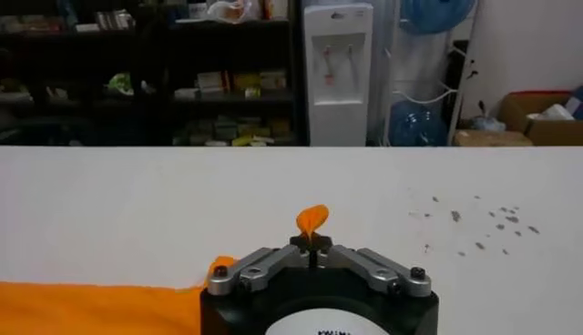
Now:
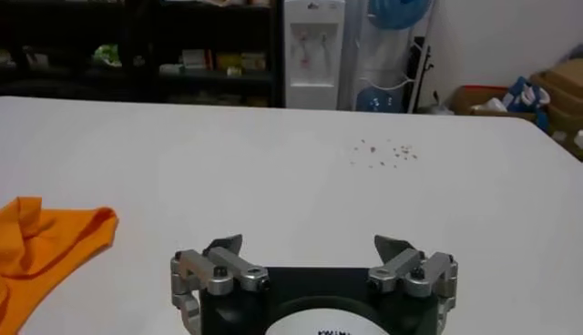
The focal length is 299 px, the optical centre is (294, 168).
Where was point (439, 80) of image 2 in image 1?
[484, 88]
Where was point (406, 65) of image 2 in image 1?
[445, 74]
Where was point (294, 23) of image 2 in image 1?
[316, 36]
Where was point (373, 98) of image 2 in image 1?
[408, 114]
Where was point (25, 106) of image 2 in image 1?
out of view
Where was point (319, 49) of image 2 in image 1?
[345, 63]
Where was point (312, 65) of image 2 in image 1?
[338, 81]
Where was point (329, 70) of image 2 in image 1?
[357, 85]
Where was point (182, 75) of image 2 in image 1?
[198, 100]
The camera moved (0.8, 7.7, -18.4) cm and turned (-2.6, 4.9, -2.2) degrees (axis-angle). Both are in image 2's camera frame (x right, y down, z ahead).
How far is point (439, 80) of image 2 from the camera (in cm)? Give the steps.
Match in image 1: (484, 88)
Lens distortion: small
With the camera's turn undone = (484, 88) rotated by (2.6, -4.9, 2.2) degrees = (455, 84)
Parallax in x = 455 - 439 = 16 px
Pixels from centre = 455 - 294 = 161 px
Depth = (focal length * move right - pixels from centre * move ahead) / parallax = (299 * 0.8 - 161 * (-18.4)) / 16 = (239.2 - (-2962.4)) / 16 = 3201.6 / 16 = 200.1 cm
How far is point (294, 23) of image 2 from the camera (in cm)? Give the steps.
Match in image 1: (316, 36)
Lens distortion: small
With the camera's turn undone = (316, 36) rotated by (2.6, -4.9, 2.2) degrees = (296, 20)
Parallax in y = 20 - 23 = -3 px, too small to triangulate
Depth by eye ~ 146.9 cm
